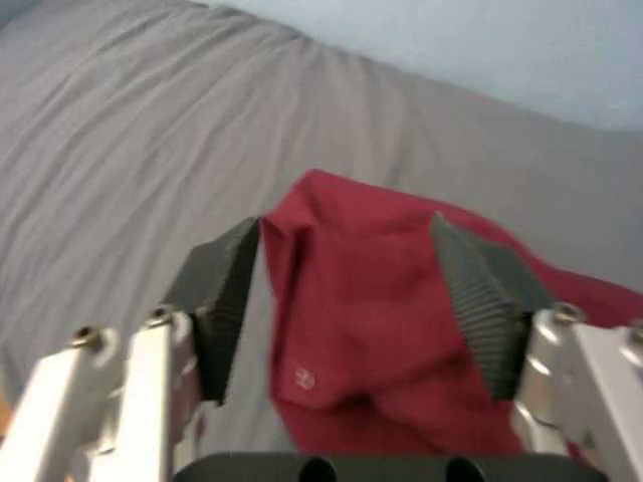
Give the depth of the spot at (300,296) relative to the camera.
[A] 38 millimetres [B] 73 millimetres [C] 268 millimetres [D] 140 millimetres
C
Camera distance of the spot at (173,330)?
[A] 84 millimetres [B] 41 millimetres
A
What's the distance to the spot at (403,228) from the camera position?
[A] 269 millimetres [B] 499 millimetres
A
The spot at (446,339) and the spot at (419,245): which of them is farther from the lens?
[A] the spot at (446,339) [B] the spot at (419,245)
B
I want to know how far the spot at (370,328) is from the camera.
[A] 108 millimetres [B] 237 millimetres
B
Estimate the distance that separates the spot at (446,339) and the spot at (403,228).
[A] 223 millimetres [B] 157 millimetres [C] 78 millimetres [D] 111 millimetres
C
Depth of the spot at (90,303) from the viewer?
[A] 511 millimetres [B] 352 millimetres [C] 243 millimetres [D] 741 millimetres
B
